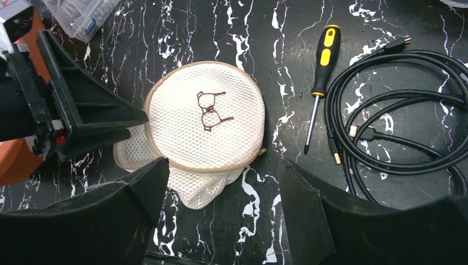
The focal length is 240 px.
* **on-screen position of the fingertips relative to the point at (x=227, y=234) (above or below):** above
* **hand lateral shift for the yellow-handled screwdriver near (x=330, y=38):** 4.8 inches right
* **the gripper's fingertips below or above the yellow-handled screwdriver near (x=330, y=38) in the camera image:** below
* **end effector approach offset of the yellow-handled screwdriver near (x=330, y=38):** 7.1 inches
